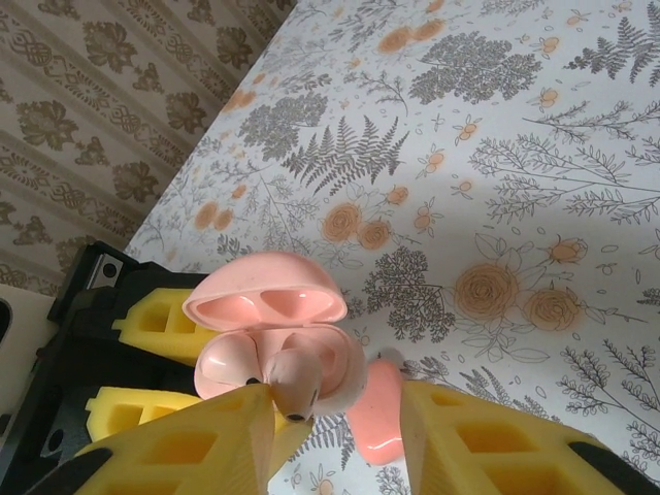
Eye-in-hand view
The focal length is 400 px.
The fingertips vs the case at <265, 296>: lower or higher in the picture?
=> lower
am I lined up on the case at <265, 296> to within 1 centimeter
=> no
